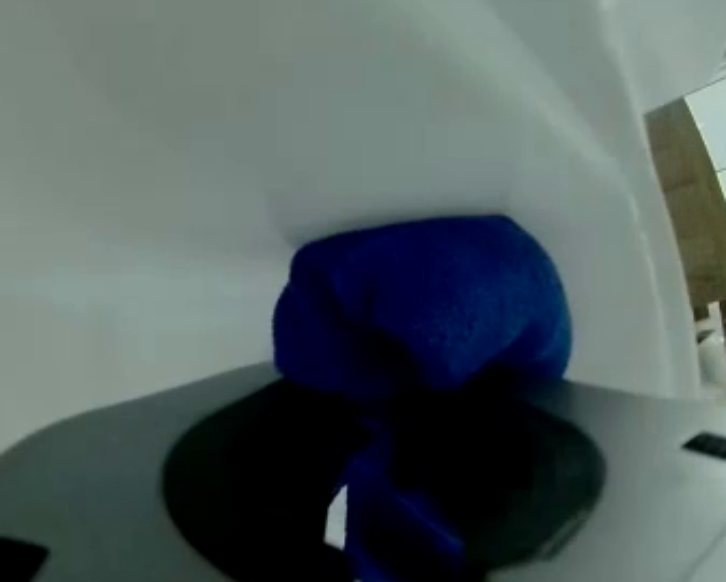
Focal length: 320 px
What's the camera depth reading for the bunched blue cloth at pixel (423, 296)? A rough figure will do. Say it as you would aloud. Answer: Nine centimetres.
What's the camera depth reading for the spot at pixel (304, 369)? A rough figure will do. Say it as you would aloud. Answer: Nine centimetres.
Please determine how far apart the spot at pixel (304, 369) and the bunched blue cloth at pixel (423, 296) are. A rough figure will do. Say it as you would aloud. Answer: Four centimetres.
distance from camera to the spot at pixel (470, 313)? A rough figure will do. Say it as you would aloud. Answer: Eight centimetres.
